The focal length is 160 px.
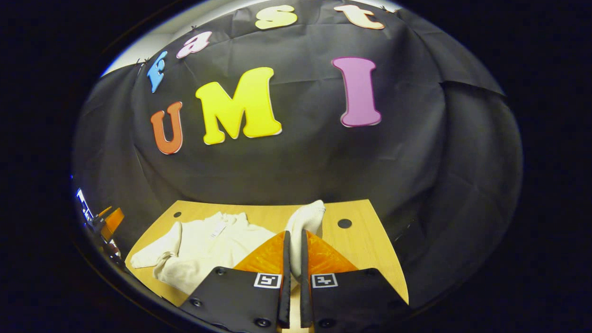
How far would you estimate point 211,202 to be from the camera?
73.9cm

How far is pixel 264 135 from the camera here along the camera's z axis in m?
0.562

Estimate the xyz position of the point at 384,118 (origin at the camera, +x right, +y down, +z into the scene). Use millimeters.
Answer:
(336, -211, 488)

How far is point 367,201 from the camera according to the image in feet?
2.055

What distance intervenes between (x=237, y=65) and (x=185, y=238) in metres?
0.865

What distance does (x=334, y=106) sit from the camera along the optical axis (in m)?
0.496

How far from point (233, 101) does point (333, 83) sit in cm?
38.9

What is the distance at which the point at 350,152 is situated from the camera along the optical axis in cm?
56.1

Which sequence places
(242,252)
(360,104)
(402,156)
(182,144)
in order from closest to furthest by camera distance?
1. (242,252)
2. (360,104)
3. (402,156)
4. (182,144)

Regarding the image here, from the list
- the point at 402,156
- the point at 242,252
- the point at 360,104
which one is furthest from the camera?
the point at 402,156

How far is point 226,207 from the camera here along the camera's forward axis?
0.699 m

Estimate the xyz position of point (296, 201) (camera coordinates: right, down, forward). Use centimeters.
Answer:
(0.2, 18.5, 68.6)

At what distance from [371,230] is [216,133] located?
757 mm

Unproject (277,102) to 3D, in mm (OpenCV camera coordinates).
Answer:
(-67, -262, 507)

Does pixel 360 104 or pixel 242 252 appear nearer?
pixel 242 252

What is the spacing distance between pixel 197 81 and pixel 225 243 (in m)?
0.795

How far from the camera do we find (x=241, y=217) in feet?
2.000

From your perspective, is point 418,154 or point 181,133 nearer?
point 418,154

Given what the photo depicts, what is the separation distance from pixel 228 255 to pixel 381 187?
701mm

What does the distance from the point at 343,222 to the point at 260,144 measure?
47.1 cm

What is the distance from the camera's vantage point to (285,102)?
0.506 meters

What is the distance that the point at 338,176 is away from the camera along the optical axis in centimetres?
61.1

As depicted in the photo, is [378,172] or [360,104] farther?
[378,172]
